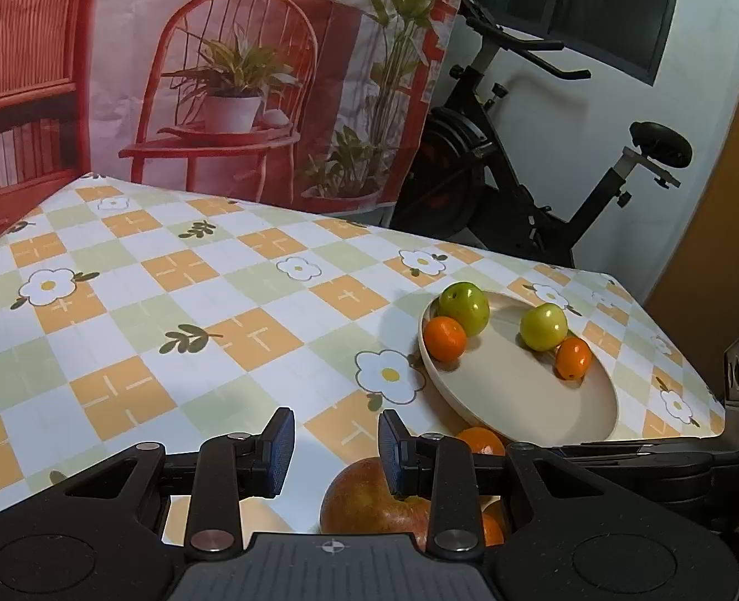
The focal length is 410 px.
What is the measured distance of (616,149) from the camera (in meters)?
1.213

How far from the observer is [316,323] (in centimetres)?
33.7

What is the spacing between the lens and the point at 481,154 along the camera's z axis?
127.2 centimetres

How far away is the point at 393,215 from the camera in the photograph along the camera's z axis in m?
1.554

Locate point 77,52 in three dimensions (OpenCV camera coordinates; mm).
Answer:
(-470, -426, 467)

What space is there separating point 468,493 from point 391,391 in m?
0.224

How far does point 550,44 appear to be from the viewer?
34.35 inches

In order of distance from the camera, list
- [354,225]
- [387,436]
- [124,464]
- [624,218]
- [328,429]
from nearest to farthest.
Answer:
[124,464] < [387,436] < [328,429] < [354,225] < [624,218]

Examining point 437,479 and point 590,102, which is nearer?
point 437,479

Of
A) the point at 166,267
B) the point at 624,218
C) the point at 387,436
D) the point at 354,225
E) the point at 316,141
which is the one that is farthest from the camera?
the point at 624,218

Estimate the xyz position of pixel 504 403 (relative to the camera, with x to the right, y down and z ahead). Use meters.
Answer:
(0.109, 0.080, 0.312)

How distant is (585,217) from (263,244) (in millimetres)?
1064

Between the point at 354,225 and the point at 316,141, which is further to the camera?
the point at 316,141

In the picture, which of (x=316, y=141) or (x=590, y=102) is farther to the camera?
(x=590, y=102)

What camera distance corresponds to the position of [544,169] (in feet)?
4.646

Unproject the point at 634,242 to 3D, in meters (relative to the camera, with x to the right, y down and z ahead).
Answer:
(0.967, -0.219, 1.274)

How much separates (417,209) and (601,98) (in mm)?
832

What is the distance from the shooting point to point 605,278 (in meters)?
0.657

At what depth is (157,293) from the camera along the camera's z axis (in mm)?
311

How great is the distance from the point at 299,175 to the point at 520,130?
3.029 feet

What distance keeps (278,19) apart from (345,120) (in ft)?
1.219

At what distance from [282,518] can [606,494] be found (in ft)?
0.579

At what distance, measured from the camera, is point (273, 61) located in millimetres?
785
